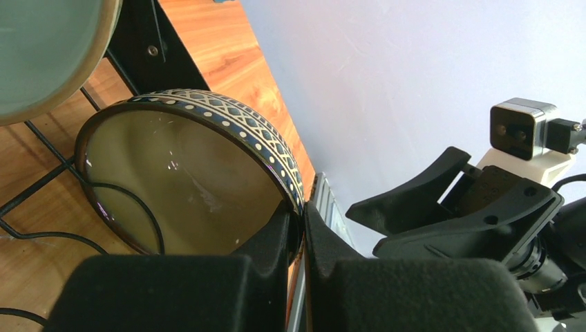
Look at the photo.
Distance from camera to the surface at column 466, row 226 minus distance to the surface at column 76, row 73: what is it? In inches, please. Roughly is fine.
4
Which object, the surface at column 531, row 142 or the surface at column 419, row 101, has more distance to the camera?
surface at column 419, row 101
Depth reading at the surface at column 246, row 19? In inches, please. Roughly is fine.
19
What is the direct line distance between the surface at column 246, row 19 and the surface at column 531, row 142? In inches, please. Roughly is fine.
17
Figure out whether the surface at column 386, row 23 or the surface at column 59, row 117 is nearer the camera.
surface at column 59, row 117
